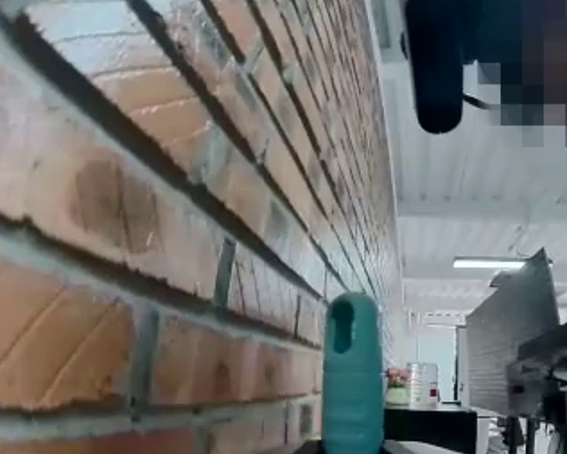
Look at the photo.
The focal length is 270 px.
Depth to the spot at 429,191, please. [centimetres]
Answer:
About 247.2 centimetres.
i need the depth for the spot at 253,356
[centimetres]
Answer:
About 19.8 centimetres.
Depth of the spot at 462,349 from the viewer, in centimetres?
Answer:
About 185.7 centimetres.
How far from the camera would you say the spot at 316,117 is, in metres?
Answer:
About 0.379 metres.
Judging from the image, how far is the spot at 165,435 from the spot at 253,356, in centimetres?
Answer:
About 9.4 centimetres.
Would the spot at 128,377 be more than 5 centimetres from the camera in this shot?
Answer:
Yes.
